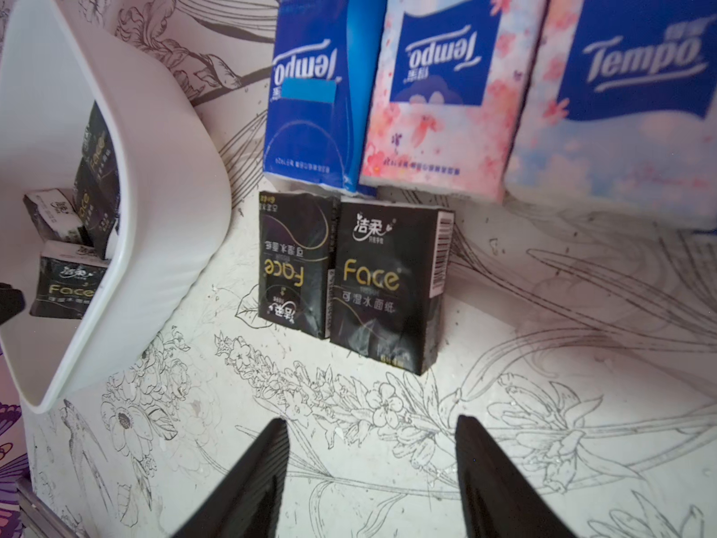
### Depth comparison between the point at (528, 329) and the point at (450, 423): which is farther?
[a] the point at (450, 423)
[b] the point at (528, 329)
[a] the point at (450, 423)

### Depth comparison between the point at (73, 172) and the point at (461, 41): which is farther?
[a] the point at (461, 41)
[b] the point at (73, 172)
[b] the point at (73, 172)

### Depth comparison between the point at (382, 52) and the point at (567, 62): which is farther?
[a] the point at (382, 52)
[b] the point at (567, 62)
[a] the point at (382, 52)

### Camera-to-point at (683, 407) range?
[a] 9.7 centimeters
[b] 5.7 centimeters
[a] 9.7 centimeters

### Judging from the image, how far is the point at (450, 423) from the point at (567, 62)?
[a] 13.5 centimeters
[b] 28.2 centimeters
[a] 13.5 centimeters

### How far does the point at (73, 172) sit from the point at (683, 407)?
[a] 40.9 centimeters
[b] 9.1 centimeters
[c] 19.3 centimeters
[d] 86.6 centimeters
[a] 40.9 centimeters

